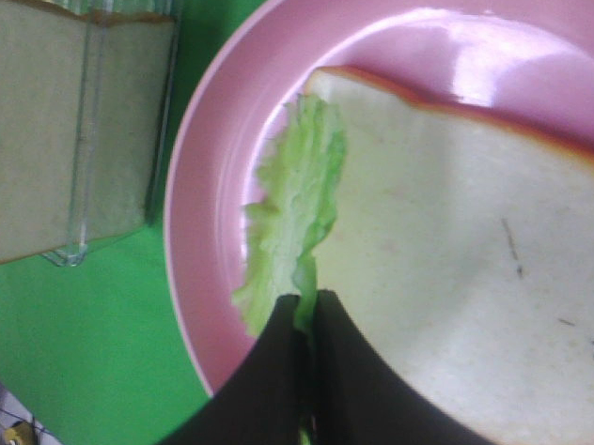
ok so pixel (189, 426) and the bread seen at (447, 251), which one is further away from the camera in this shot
the bread seen at (447, 251)
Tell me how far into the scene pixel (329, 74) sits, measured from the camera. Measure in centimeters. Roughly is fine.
approximately 15 centimeters
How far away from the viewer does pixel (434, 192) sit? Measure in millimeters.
approximately 141 millimeters
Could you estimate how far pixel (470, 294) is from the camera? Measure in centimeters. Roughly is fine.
approximately 14 centimeters
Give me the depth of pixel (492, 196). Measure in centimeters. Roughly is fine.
approximately 13 centimeters
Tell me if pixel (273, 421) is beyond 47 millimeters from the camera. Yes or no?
yes
